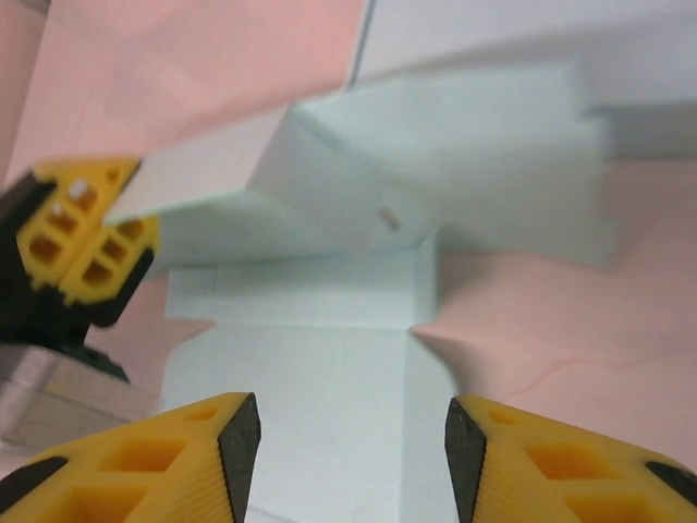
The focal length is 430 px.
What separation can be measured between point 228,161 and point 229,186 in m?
0.015

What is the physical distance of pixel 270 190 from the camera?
129 mm

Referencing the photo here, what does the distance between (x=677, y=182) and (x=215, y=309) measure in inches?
10.15

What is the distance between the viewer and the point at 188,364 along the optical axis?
0.965 feet

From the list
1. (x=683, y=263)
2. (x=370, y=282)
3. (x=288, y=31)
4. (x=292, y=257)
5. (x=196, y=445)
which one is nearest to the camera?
(x=196, y=445)

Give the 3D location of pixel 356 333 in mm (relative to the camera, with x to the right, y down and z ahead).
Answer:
(5, 38, 224)

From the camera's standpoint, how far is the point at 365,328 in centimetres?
22.2

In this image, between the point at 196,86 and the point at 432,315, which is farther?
the point at 196,86

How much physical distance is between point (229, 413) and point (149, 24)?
1.550 feet

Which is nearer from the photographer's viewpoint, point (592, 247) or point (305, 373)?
point (592, 247)

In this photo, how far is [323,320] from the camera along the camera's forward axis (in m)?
0.237

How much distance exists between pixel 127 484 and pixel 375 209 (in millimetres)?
122

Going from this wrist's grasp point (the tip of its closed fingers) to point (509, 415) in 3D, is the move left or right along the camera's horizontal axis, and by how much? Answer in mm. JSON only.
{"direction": "right", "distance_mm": 29}

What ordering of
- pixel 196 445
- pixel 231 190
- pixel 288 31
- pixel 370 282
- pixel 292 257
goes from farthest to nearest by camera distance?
pixel 288 31, pixel 292 257, pixel 370 282, pixel 231 190, pixel 196 445

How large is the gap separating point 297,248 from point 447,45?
12.2 cm

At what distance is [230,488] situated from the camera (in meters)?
0.076

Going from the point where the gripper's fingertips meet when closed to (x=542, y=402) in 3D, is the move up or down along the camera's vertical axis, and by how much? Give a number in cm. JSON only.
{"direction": "down", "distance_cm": 2.3}

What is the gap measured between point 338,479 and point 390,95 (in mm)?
182

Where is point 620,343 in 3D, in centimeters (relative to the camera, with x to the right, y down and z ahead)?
(10.3, 3.1, 15.9)

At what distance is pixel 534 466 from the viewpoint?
0.207ft

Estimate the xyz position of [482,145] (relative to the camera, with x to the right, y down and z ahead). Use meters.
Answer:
(0.042, -0.035, 0.130)

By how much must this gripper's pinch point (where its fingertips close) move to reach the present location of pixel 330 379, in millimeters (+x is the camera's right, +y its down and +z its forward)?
(-10, 29, 134)

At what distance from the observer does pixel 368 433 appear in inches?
8.25

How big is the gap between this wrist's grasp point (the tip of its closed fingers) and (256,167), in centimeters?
7.6

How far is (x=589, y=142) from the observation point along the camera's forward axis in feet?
0.381

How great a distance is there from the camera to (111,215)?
0.540 ft

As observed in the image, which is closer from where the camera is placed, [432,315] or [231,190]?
[231,190]
